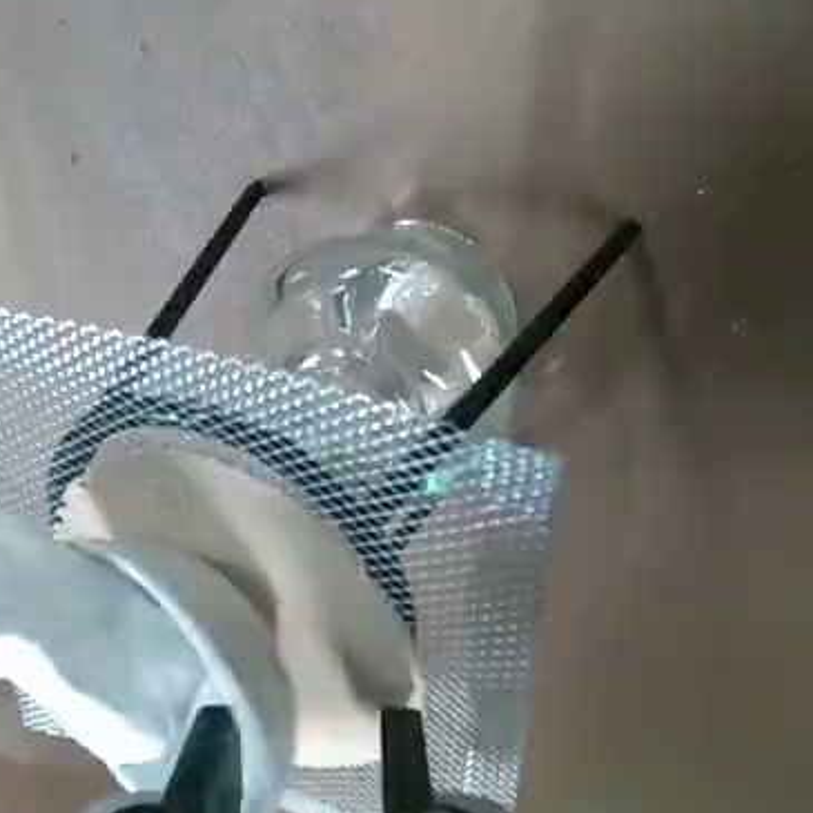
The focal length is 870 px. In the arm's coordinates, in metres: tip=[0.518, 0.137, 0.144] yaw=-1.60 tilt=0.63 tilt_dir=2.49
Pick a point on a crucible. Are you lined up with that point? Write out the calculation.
Crucible: pixel (70, 622)
Spot straight below the gripper: (334, 708)
Offset right in the picture ~ -0.041 m
Offset up in the picture ~ 0.025 m
Picture right, in the arm's axes = (cos(yaw), sin(yaw)) = (cos(-1.60), sin(-1.60)) = (-0.029, -1.000)
Picture up, in the arm's axes = (-sin(yaw), cos(yaw)) = (1.000, -0.029)
Move = offset right * picture right + offset up * picture up = -0.041 * (-0.029, -1.000) + 0.025 * (1.000, -0.029) = (0.026, 0.040) m
Target = tip + move = (0.518, 0.137) + (0.026, 0.040) = (0.544, 0.177) m
Distance to move = sqrt(0.026**2 + 0.040**2) = 0.048 m
Lined up (within 0.02 m)? 0.048 >= 0.02, so no
